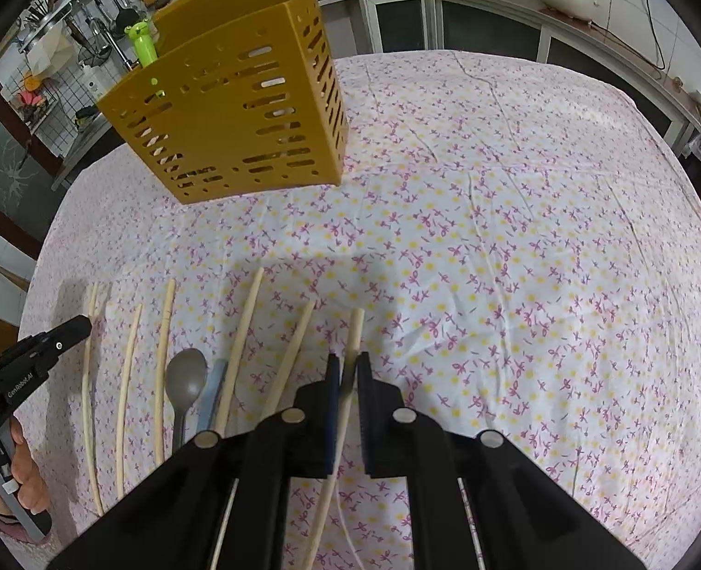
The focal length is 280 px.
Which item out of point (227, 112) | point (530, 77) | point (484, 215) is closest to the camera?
point (227, 112)

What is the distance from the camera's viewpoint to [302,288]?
0.165 metres

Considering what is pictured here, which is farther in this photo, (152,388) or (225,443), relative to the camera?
(152,388)

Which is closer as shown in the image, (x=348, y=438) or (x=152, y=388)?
(x=348, y=438)

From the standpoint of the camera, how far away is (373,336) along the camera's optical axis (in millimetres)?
147

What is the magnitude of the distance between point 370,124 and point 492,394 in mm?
218

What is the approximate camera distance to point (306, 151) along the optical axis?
169 millimetres

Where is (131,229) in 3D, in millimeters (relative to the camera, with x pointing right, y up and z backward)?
(-223, 57, -223)

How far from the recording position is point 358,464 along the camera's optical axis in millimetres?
122

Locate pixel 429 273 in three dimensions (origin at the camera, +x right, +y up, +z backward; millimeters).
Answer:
(45, 7, -156)

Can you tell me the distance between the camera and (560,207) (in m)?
0.156

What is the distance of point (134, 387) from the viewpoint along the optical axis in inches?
6.21

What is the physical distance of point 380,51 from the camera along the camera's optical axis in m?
0.854

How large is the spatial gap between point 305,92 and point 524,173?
16.0 centimetres

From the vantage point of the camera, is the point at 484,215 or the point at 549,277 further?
the point at 484,215

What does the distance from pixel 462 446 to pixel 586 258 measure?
6.22 inches

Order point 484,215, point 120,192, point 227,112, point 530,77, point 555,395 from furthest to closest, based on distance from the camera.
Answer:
point 120,192 → point 530,77 → point 484,215 → point 227,112 → point 555,395

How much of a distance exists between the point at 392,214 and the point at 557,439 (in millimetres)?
168

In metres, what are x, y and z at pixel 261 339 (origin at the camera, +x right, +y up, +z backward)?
(-0.052, -0.031, -0.157)

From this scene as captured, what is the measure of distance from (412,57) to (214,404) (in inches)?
15.79

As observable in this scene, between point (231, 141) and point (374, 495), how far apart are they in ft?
0.735

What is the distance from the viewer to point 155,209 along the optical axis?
0.735ft

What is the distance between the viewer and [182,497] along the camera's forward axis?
0.133ft
